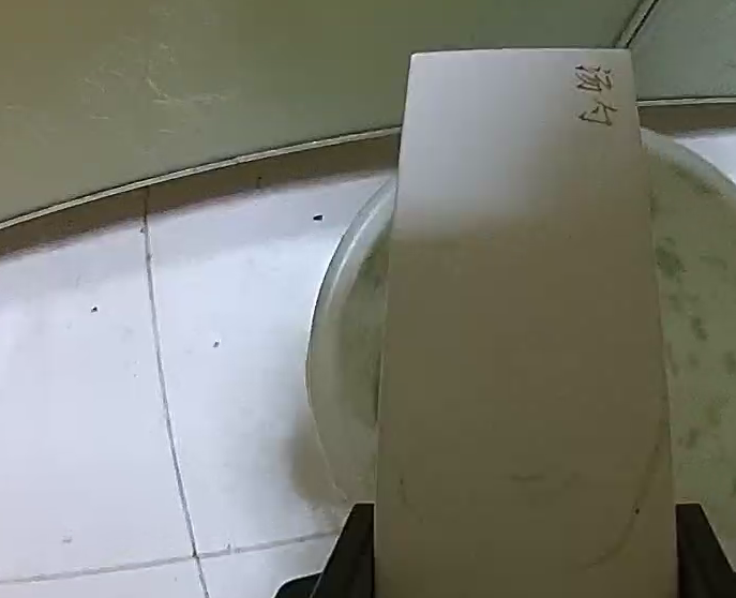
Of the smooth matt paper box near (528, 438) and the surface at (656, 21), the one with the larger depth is the surface at (656, 21).
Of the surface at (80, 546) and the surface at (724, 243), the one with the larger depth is the surface at (80, 546).
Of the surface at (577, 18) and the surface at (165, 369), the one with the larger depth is the surface at (165, 369).
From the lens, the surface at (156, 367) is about 36cm away.
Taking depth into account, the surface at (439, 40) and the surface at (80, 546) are 33cm apart.
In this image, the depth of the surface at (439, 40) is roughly 31cm.
